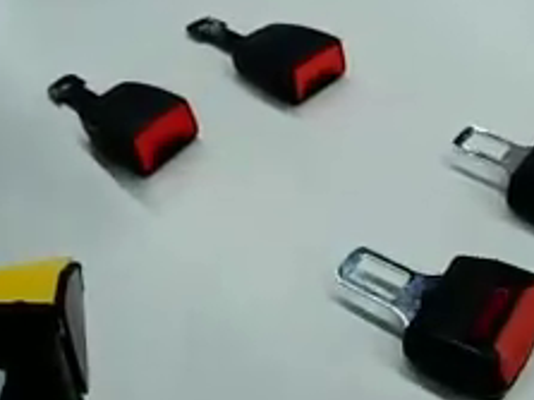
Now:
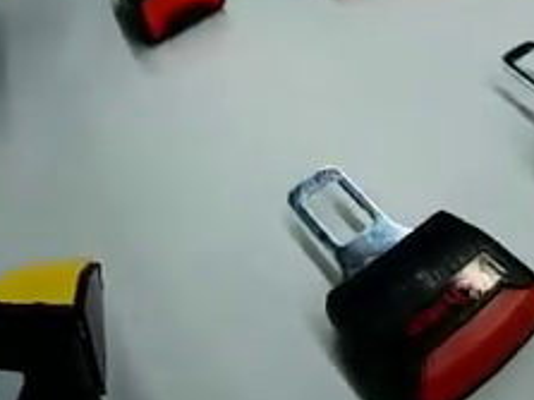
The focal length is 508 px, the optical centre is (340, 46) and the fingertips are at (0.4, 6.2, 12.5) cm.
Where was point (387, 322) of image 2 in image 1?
[454, 334]
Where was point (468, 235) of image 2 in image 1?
[489, 265]
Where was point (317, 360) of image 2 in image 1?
[400, 384]
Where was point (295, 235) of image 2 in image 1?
[345, 304]
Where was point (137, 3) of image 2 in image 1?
[127, 142]
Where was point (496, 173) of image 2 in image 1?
[474, 225]
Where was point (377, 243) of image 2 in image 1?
[418, 290]
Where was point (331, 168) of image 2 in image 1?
[360, 247]
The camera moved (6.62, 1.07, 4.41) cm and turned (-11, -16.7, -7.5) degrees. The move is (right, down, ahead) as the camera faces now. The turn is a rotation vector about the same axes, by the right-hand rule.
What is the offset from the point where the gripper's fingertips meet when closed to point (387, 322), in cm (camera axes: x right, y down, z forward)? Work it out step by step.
In image 1: (454, 334)
Lens distortion: significant, but it mostly cancels in the depth
With the camera's turn undone = (454, 334) rotated by (11, 16.7, 7.5) degrees = (571, 259)
Disparity in x = 571 − 387 = 184 px
Pixels from centre = 571 − 340 = 231 px
Depth = (focal length × move right − pixels from centre × move ahead) / disparity = (508 × 6.62 − 231 × 4.41) / 184 = (3362.96 − 1018.71) / 184 = 2344.25 / 184 = 12.7 cm
Right of the camera ≈ 1.3 cm
Down from the camera ≈ 7.7 cm
Offset = (right, down, depth) − fingertips = (1.3, 7.7, 12.7) − (0.4, 6.2, 12.5) = (0.9, 1.5, 0.2) cm
Between the fingers? maybe
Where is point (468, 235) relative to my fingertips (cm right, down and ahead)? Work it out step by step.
In image 1: (489, 265)
Lens distortion: significant, but it mostly cancels in the depth
With the camera's turn undone = (489, 265) rotated by (11, 16.7, 7.5) degrees = (625, 205)
Disparity in x = 625 − 468 = 157 px
Pixels from centre = 625 − 340 = 285 px
Depth = (focal length × move right − pixels from centre × move ahead) / disparity = (508 × 6.62 − 285 × 4.41) / 157 = (3362.96 − 1256.85) / 157 = 2106.11 / 157 = 13.4 cm
Right of the camera ≈ 3.6 cm
Down from the camera ≈ 5.4 cm
Offset = (right, down, depth) − fingertips = (3.6, 5.4, 13.4) − (0.4, 6.2, 12.5) = (3.2, -0.8, 0.9) cm
Between the fingers? maybe
